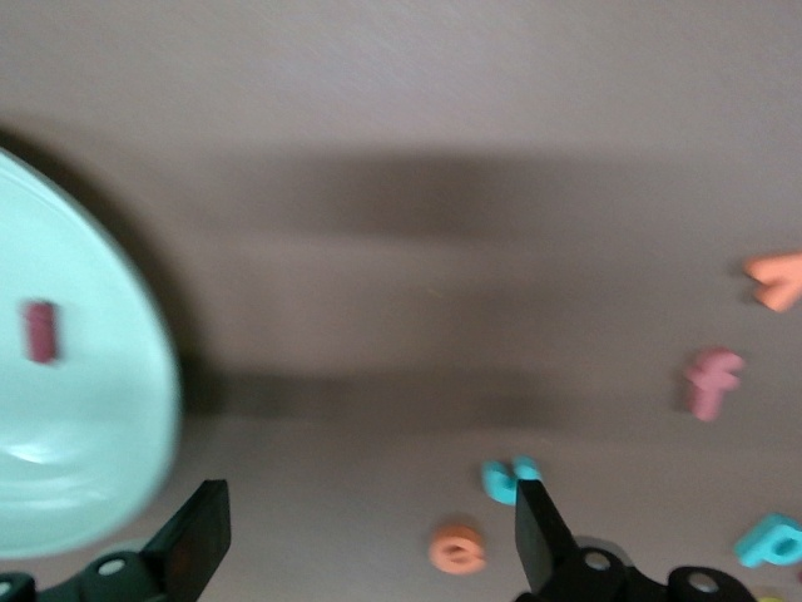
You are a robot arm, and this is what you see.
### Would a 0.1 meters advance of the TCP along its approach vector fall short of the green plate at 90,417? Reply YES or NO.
NO

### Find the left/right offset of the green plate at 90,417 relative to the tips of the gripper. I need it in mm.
130 millimeters to the left

